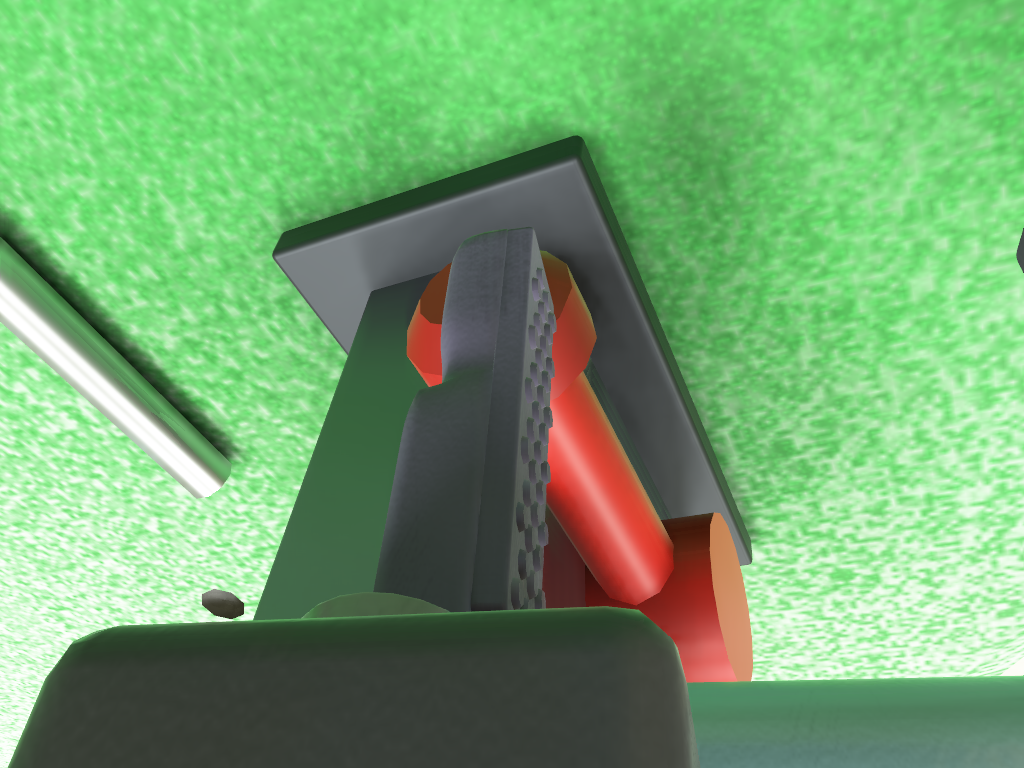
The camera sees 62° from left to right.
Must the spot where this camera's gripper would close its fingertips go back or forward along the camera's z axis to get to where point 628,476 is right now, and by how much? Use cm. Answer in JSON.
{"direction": "forward", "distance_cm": 5.6}

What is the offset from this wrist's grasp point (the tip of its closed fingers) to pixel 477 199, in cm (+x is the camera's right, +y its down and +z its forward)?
(-1.4, -2.9, 9.0)

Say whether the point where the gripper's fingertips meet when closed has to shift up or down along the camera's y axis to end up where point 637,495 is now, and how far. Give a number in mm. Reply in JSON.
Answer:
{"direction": "down", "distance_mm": 39}

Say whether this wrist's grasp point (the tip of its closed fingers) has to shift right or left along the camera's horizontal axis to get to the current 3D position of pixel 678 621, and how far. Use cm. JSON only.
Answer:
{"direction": "right", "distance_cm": 3.2}

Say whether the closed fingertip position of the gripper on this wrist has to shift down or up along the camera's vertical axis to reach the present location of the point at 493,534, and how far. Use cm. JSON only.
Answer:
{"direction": "down", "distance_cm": 3.1}

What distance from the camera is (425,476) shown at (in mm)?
87

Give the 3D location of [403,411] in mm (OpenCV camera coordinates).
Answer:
(-24, 6, 191)

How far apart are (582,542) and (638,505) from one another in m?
0.014

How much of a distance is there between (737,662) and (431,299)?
0.371 feet

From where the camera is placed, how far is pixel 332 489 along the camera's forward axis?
183 millimetres

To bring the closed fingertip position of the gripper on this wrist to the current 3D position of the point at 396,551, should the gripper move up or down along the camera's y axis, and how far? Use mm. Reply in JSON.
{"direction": "down", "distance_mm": 32}

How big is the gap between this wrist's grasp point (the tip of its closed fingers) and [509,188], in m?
0.092

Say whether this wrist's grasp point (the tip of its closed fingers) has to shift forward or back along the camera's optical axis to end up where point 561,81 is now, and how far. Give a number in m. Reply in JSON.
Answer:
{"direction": "forward", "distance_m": 0.076}

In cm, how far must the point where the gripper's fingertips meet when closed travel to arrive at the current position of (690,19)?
9.4

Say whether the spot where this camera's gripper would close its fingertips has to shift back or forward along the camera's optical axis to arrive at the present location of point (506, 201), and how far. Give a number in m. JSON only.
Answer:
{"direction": "forward", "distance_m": 0.090}

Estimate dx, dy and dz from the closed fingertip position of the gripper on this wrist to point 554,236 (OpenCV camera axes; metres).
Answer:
(0.005, -0.021, 0.096)

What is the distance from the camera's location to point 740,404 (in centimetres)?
26.3

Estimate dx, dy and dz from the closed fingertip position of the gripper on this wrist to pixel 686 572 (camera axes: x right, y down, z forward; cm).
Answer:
(3.4, 5.8, 7.3)

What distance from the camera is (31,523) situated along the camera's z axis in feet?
1.214

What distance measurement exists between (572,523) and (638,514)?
1.4 centimetres
